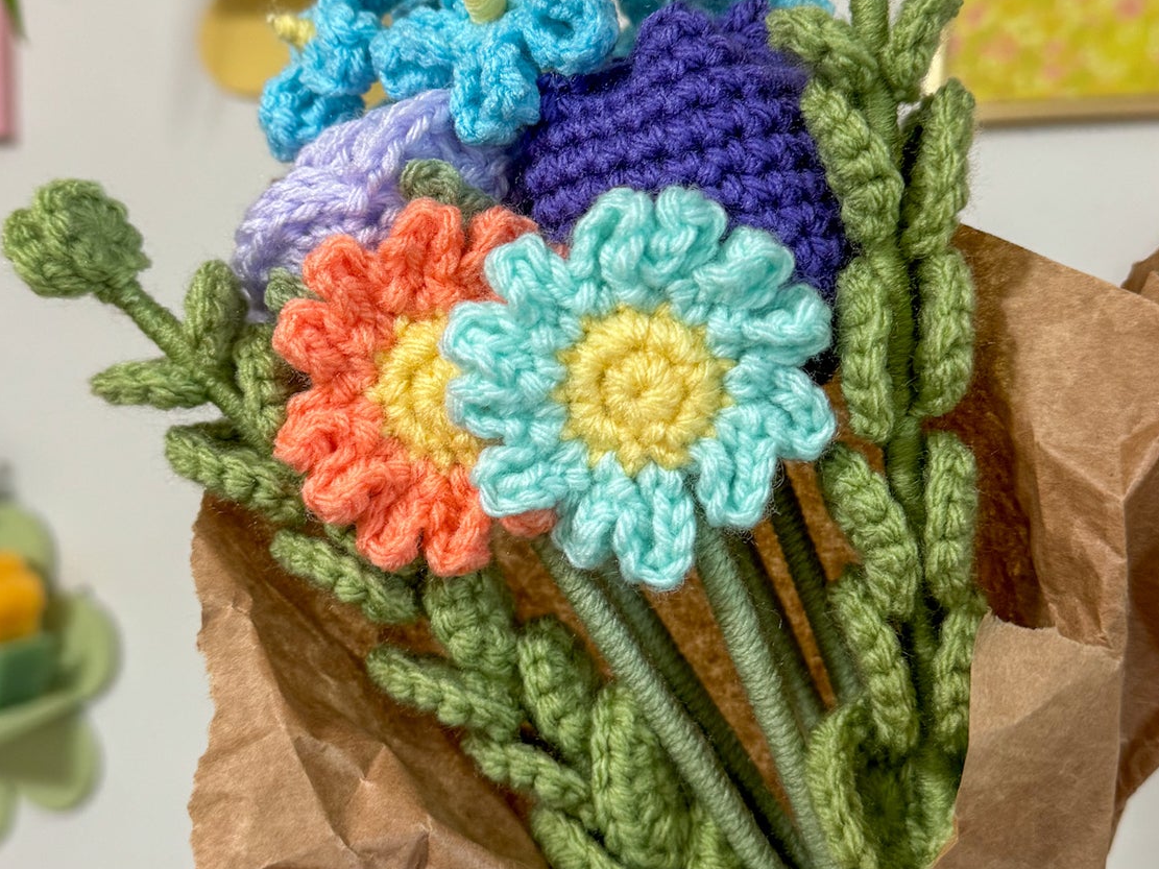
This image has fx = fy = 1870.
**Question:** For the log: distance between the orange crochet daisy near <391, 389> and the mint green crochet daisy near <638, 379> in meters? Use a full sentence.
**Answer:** The distance separating the orange crochet daisy near <391, 389> and the mint green crochet daisy near <638, 379> is roughly 0.045 metres.

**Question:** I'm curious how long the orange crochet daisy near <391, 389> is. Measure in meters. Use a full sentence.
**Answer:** A ruler laid along the orange crochet daisy near <391, 389> would read about 0.062 metres.

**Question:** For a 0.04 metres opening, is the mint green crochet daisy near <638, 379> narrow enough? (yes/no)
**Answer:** No.

